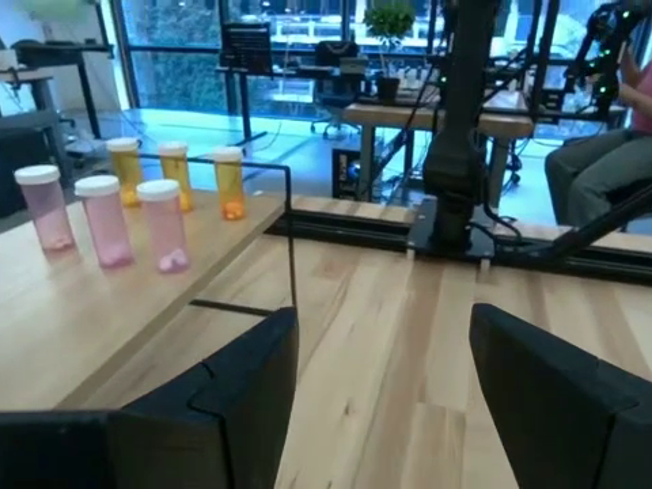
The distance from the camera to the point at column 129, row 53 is 449.4 centimeters.
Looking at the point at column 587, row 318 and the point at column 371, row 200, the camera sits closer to the point at column 587, row 318.
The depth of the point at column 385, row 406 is 39.1 centimeters.
